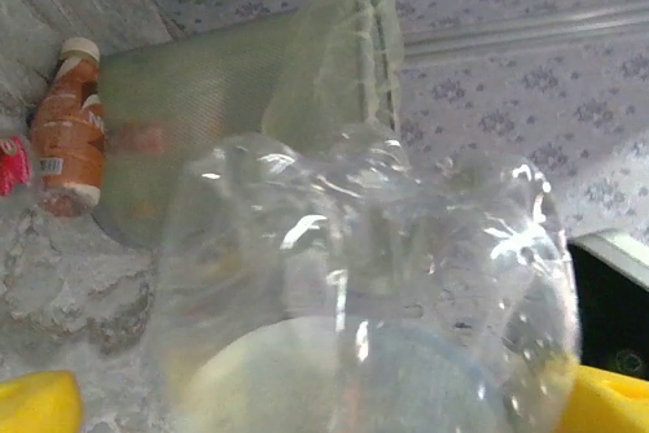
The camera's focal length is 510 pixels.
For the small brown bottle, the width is 0.056 m.
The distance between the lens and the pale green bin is 0.421 m.
